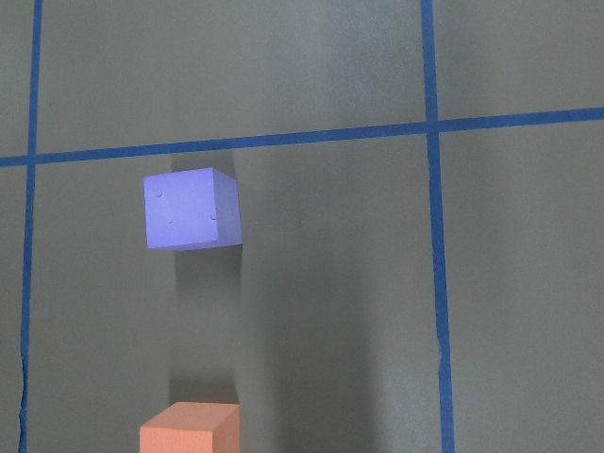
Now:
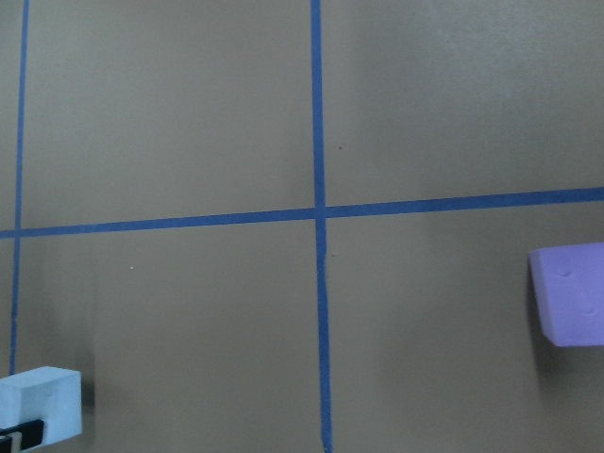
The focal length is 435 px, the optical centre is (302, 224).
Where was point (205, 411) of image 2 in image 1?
out of view
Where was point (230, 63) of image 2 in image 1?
out of view
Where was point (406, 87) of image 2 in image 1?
[128, 52]
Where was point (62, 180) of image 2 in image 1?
out of view
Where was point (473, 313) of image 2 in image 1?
hidden
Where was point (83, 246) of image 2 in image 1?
out of view
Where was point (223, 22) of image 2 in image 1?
out of view
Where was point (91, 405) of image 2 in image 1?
out of view
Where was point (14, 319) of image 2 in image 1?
out of view
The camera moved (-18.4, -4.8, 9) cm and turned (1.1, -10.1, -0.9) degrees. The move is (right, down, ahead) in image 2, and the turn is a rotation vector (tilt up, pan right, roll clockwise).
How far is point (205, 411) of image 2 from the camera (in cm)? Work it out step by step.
Same point in image 1: out of view, so can't triangulate
Depth ≈ 41.3 cm
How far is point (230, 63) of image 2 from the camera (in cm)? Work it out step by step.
Same point in image 1: out of view, so can't triangulate
Depth ≈ 44.3 cm
